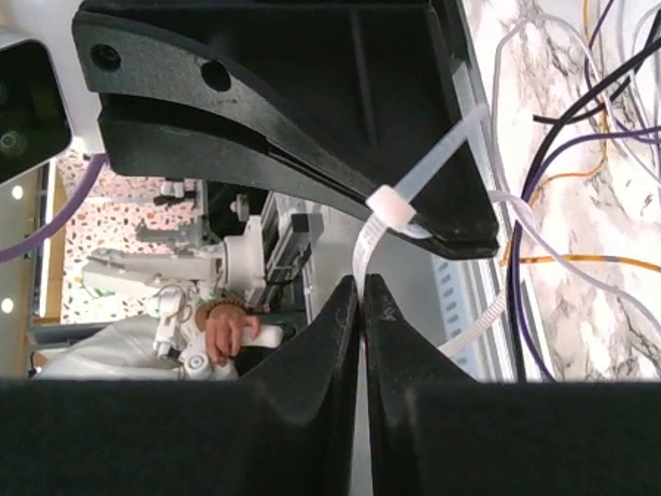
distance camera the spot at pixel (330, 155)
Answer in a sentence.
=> The spot at pixel (330, 155) sits about 0.137 meters away.
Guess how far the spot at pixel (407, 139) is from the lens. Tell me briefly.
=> Somewhere near 0.141 meters.
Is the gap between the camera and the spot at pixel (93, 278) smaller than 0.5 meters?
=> no
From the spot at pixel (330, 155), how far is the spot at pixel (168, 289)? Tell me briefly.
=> Roughly 0.949 meters.
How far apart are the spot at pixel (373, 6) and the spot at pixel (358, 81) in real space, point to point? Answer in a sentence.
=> I'd say 0.026 meters.
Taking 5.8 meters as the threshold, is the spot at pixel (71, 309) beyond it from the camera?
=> no
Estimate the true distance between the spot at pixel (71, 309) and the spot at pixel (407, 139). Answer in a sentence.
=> I'd say 4.190 meters.
